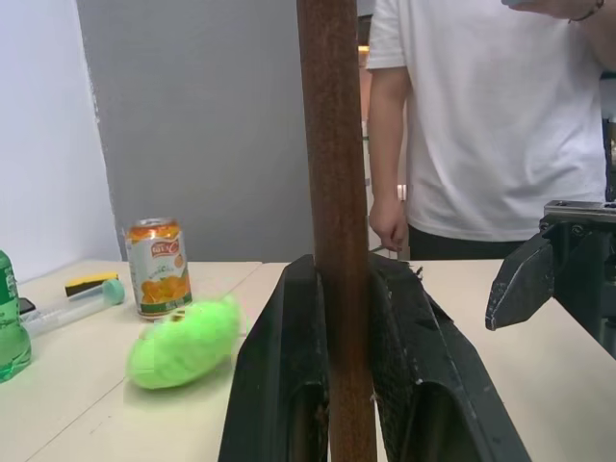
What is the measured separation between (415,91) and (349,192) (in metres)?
0.731

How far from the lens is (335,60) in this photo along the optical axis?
75 millimetres

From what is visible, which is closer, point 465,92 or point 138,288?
point 138,288

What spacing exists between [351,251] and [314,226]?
0.42 inches

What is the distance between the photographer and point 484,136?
672mm

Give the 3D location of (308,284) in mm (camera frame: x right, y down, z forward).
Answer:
(0, 11, 79)

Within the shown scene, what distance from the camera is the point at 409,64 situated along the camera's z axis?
28.62 inches

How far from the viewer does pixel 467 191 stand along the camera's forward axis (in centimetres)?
71.4

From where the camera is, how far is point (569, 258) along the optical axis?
0.513 feet

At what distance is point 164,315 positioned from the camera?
0.429 metres

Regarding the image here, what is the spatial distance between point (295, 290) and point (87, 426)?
27.7 centimetres

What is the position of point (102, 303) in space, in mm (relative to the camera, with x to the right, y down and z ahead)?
(-263, 90, 480)

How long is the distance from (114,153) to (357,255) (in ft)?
2.862

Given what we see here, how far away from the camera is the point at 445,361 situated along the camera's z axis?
2.39 inches

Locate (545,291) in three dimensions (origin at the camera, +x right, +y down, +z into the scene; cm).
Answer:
(9.7, 2.4, 15.5)

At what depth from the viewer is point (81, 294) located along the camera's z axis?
0.488 meters

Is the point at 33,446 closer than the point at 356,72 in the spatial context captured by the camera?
No

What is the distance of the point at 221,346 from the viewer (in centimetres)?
30.6

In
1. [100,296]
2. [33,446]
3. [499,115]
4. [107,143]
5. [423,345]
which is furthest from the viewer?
[107,143]

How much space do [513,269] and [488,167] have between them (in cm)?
60.6

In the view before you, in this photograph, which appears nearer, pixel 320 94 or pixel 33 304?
pixel 320 94

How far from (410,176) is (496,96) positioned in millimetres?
219

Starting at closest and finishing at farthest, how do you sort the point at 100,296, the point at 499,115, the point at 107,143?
the point at 100,296 < the point at 499,115 < the point at 107,143
